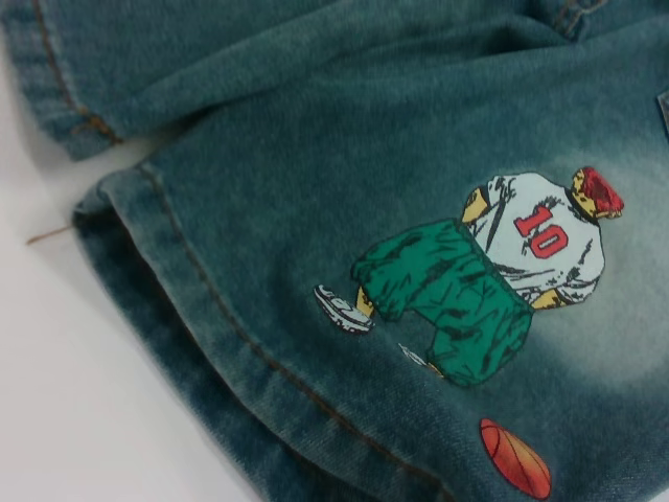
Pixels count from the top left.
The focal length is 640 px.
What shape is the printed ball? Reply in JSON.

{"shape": "elongated oval"}

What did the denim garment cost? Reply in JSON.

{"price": null, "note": "can't tell from the photo"}

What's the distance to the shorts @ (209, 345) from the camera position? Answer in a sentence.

The range from the camera to the shorts @ (209, 345) is 197 mm.

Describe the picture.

A blue denim garment with a printed cartoon figure and a ball lies on a white surface.

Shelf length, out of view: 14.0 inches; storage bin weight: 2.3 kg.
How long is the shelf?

The shelf is 14.0 inches long.

